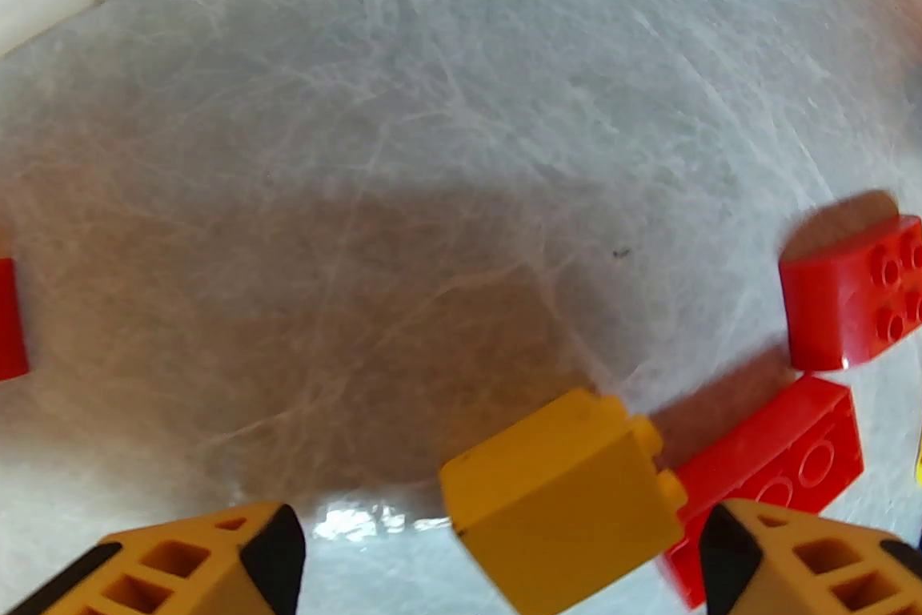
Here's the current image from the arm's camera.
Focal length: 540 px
(1) After mirroring the image left-to-right, would the chunky yellow plastic studded block near (559, 504) sit to the right or left of the round-topped red brick near (855, 291)?
Solution: right
(2) Is the round-topped red brick near (855, 291) closer to the right or left edge of the photo?
Solution: right
(3) To fix the centring error on the flat red plastic brick near (771, 464), should the camera be rotated left or right?
Solution: right
(4) Measuring how far the chunky yellow plastic studded block near (559, 504) is from the flat red plastic brick near (771, 464), with the tape's end hooked on the chunky yellow plastic studded block near (559, 504), which way does the tape run across the photo: right or left?
Solution: right
